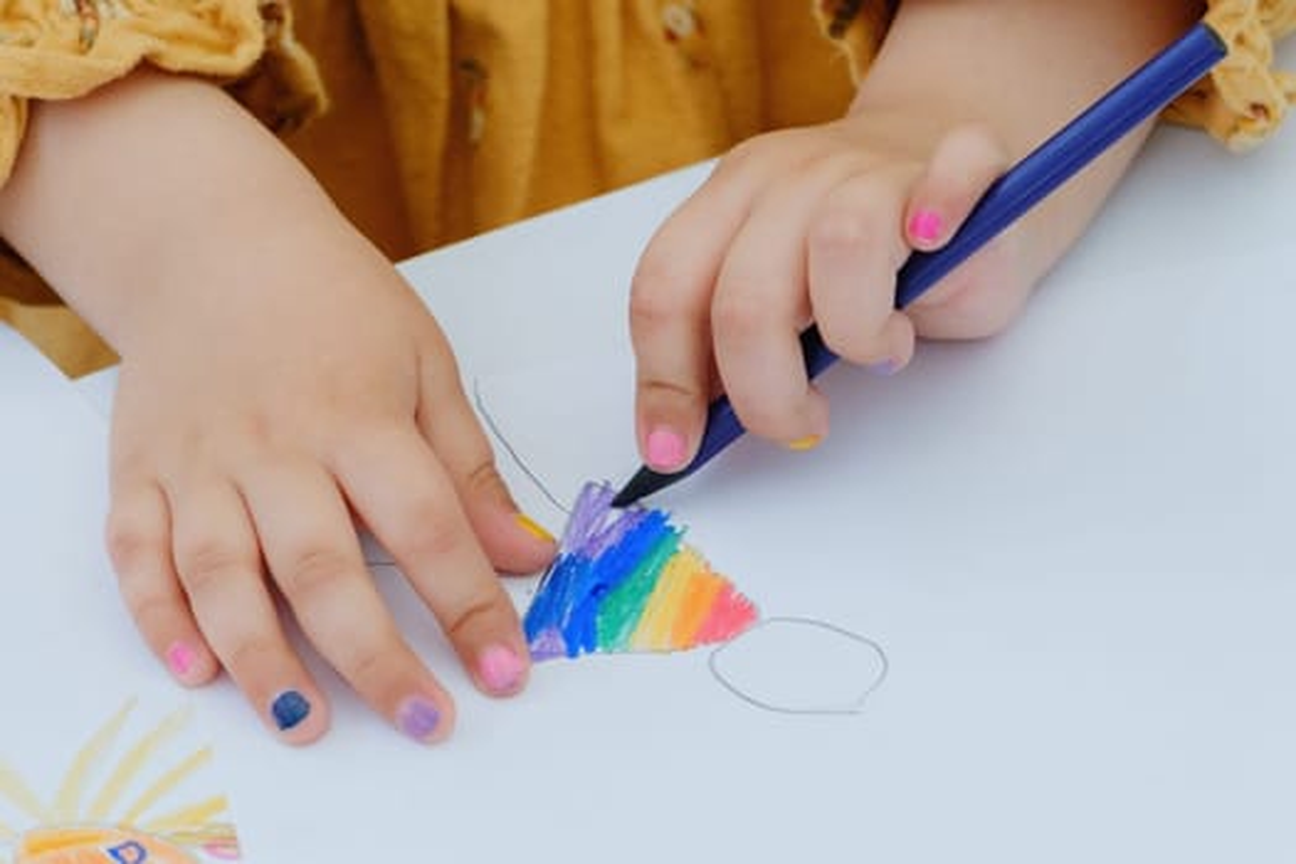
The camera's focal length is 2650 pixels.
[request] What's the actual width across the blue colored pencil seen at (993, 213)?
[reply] around 0.7 centimeters
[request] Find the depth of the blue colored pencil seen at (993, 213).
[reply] around 54.9 centimeters
